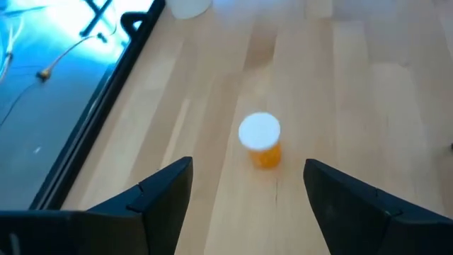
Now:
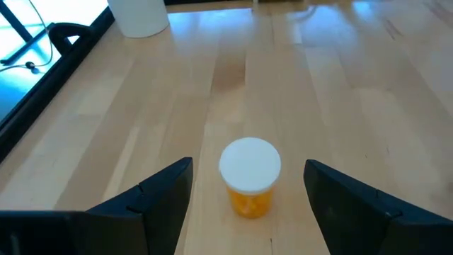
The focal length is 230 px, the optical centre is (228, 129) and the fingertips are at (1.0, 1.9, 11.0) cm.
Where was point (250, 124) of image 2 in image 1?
[273, 97]
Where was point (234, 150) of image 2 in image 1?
[248, 123]
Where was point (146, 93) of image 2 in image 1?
[192, 71]
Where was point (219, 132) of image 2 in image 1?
[248, 103]
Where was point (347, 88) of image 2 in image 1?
[365, 64]
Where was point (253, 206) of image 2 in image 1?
[264, 160]
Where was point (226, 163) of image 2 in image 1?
[243, 131]
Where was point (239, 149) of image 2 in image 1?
[252, 123]
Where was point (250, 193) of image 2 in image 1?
[258, 151]
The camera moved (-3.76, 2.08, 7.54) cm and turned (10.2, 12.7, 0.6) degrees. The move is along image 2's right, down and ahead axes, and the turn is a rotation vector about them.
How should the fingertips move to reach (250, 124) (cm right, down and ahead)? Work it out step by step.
In image 1: (273, 97)
Lens distortion: small
Corrected for the turn = (273, 97) rotated by (-10.2, -12.7, -0.6) degrees = (221, 138)
Shift in x = 221 - 250 = -29 px
Pixels from centre = 221 - 228 = -7 px
Depth = (focal length · move right - pixels from centre · move ahead) / shift = (230 · (-3.76) - (-7) · 7.54) / (-29) = (-864.8 - (-52.78)) / (-29) = -812.02 / (-29) = 28.0 cm
Right of the camera = (x - centre x) · depth / focal length = (250 - 228) · 28.0 / 230 = 2.7 cm
Down from the camera = (y - centre y) · depth / focal length = (124 - 129) · 28.0 / 230 = -0.6 cm
From the fingertips = (right, down, depth) - fingertips = (2.7, -0.6, 28.0) - (1.0, 1.9, 11.0) = (1.7, -2.5, 17.0) cm
Is that point where the fingertips would close? no
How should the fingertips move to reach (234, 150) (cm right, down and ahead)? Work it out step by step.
In image 1: (248, 123)
Lens distortion: small
Corrected for the turn = (248, 123) rotated by (-10.2, -12.7, -0.6) degrees = (197, 165)
Shift in x = 197 - 234 = -37 px
Pixels from centre = 197 - 228 = -31 px
Depth = (focal length · move right - pixels from centre · move ahead) / shift = (230 · (-3.76) - (-31) · 7.54) / (-37) = (-864.8 - (-233.74)) / (-37) = -631.06 / (-37) = 17.1 cm
Right of the camera = (x - centre x) · depth / focal length = (234 - 228) · 17.1 / 230 = 0.4 cm
Down from the camera = (y - centre y) · depth / focal length = (150 - 129) · 17.1 / 230 = 1.6 cm
From the fingertips = (right, down, depth) - fingertips = (0.4, 1.6, 17.1) - (1.0, 1.9, 11.0) = (-0.6, -0.3, 6.1) cm
Is that point where the fingertips would close? no
